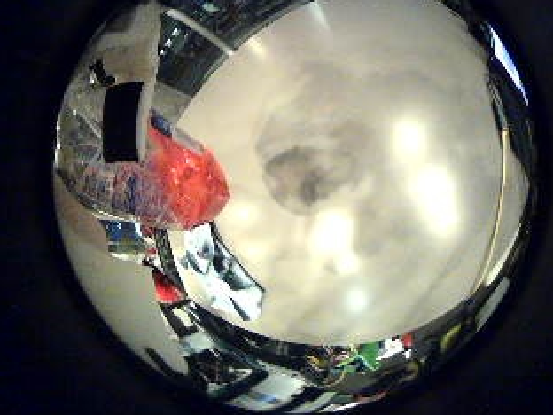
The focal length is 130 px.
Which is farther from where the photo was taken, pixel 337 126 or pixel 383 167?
pixel 337 126

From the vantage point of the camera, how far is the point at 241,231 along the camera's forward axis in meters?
0.285

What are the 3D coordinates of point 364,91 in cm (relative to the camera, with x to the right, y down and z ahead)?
(13.5, -17.2, 12.5)

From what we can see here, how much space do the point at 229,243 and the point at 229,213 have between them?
7.1cm

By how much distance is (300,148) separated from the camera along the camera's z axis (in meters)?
0.197

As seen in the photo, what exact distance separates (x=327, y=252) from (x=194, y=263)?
1.084 feet

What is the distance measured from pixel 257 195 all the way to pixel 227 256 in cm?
16.7

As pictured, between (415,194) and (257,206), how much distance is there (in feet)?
0.825

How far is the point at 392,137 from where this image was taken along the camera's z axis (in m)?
0.120

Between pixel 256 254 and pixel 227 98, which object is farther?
pixel 227 98

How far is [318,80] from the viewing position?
0.162m

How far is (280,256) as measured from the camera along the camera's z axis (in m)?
0.236

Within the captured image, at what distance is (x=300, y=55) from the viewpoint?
170mm

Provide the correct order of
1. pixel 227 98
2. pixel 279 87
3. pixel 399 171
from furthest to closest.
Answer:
pixel 227 98
pixel 279 87
pixel 399 171

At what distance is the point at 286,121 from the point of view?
0.207m

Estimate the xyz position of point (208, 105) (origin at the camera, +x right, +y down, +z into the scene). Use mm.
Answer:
(-269, -349, 371)

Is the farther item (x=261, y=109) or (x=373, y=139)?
(x=261, y=109)

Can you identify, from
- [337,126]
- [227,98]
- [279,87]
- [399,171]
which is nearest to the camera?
[399,171]

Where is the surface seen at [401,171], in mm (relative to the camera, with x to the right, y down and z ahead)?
(159, -36, 122)

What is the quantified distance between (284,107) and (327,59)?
142 mm

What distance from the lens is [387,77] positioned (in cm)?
9.6

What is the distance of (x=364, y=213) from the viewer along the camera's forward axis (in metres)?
0.156

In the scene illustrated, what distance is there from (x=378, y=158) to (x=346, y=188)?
6.0 centimetres
